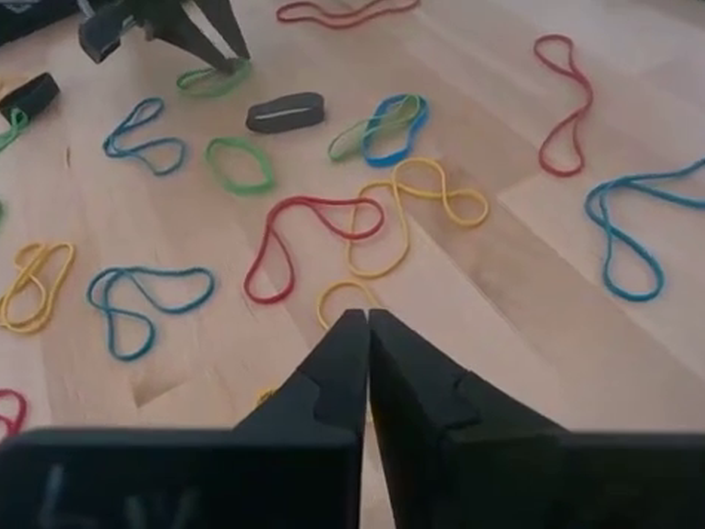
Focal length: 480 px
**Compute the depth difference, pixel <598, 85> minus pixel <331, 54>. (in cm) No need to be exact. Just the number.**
-8

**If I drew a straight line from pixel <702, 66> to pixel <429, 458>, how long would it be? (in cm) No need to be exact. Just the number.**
38

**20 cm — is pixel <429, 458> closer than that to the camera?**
yes

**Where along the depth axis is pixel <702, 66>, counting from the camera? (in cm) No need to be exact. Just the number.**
34

